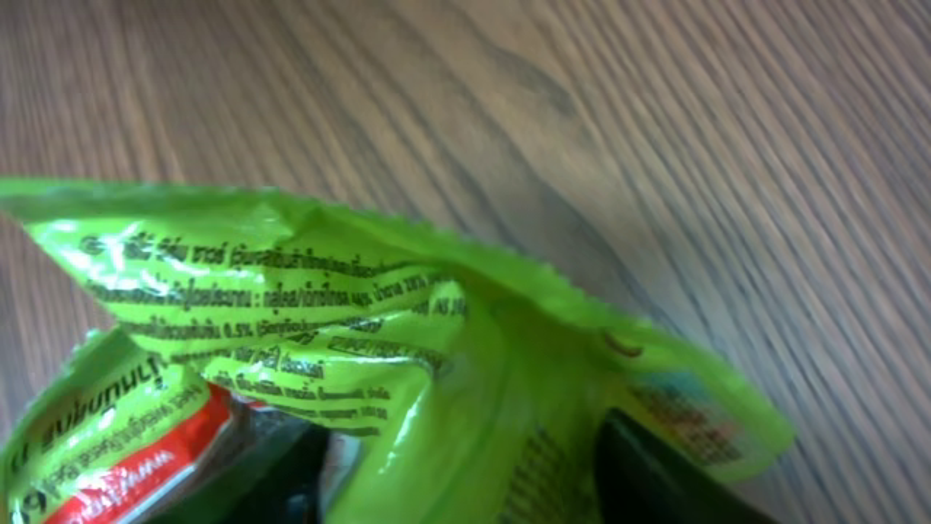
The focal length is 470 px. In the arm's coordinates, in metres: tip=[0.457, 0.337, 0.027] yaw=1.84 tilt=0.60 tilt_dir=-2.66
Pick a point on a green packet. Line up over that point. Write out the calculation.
Green packet: at (412, 336)
Spot straight below the gripper: (460, 433)
Offset right in the image ≈ -0.002 m
Offset up in the image ≈ 0.020 m
Image right, in the arm's axes = (cos(yaw), sin(yaw)) = (cos(1.84), sin(1.84)) = (-0.266, 0.964)
Image up, in the arm's axes = (-sin(yaw), cos(yaw)) = (-0.964, -0.266)
Move = offset right × image right + offset up × image up = -0.002 × (-0.266, 0.964) + 0.020 × (-0.964, -0.266) = (-0.019, -0.007) m
New position = tip + move = (0.457, 0.337) + (-0.019, -0.007) = (0.438, 0.330) m
Length of the move = √((-0.019)² + (-0.007)²) = 0.02025 m
Already lined up (within 0.02 m)? 0.02025 ≥ 0.02, so no
